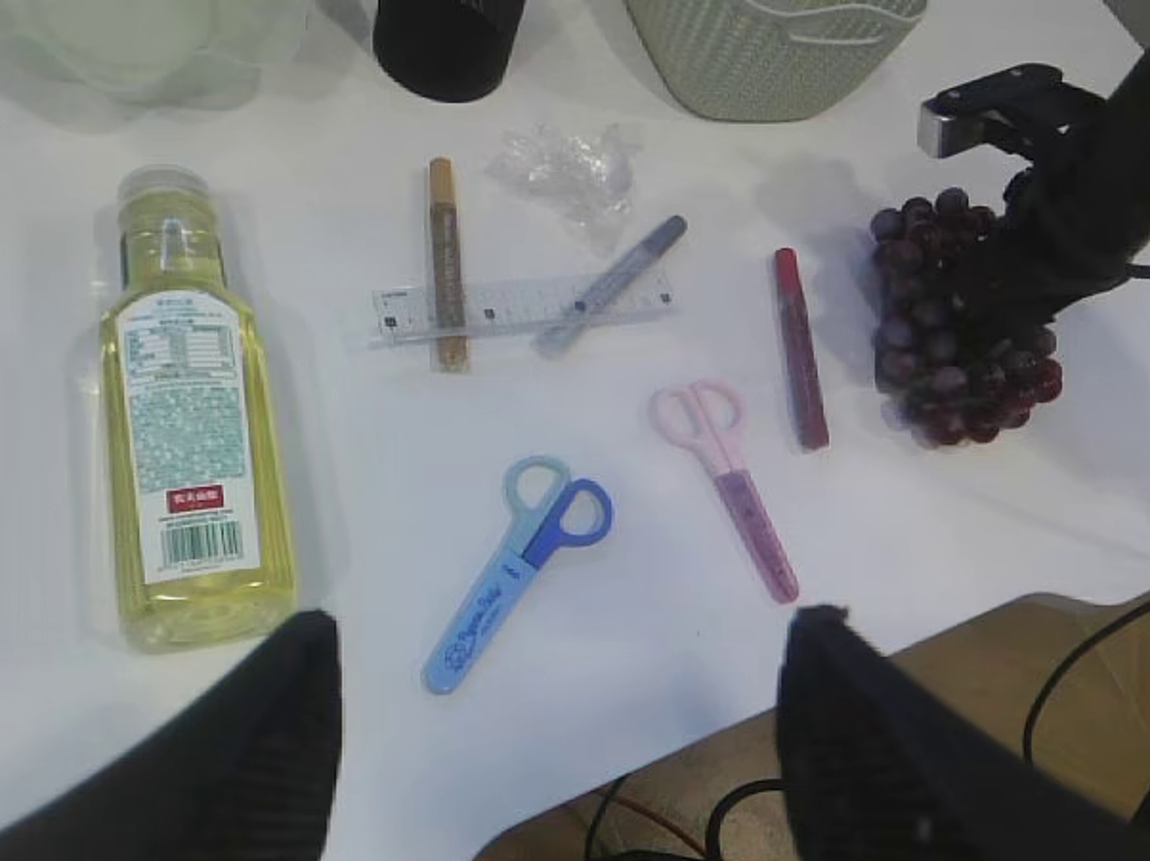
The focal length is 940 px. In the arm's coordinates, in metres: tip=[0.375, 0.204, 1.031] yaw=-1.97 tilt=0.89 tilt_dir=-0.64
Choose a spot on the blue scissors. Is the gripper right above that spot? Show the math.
Blue scissors: at (537, 533)
Going straight down, the gripper lands at: (341, 838)
Offset right in the picture: about 0.072 m
Offset up in the picture: about 0.128 m
Picture right, in the arm's axes = (cos(yaw), sin(yaw)) = (cos(-1.97), sin(-1.97)) = (-0.389, -0.921)
Picture up, in the arm's axes = (-sin(yaw), cos(yaw)) = (0.921, -0.389)
Move = offset right * picture right + offset up * picture up = 0.072 * (-0.389, -0.921) + 0.128 * (0.921, -0.389) = (0.090, -0.116) m
New position = tip + move = (0.375, 0.204) + (0.090, -0.116) = (0.465, 0.088) m
Distance to move = sqrt(0.090^2 + (-0.116)^2) = 0.147 m
Lined up (within 0.02 m)? 0.147 >= 0.02, so no
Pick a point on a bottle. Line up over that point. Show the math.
Bottle: at (197, 495)
Going straight down, the gripper lands at: (341, 838)
Offset right in the picture: about -0.068 m
Offset up in the picture: about 0.105 m
Picture right, in the arm's axes = (cos(yaw), sin(yaw)) = (cos(-1.97), sin(-1.97)) = (-0.389, -0.921)
Picture up, in the arm's axes = (-sin(yaw), cos(yaw)) = (0.921, -0.389)
Move = offset right * picture right + offset up * picture up = -0.068 * (-0.389, -0.921) + 0.105 * (0.921, -0.389) = (0.123, 0.022) m
New position = tip + move = (0.375, 0.204) + (0.123, 0.022) = (0.498, 0.226) m
Distance to move = sqrt(0.123^2 + 0.022^2) = 0.125 m
Lined up to begin with (within 0.02 m)? 0.125 >= 0.02, so no
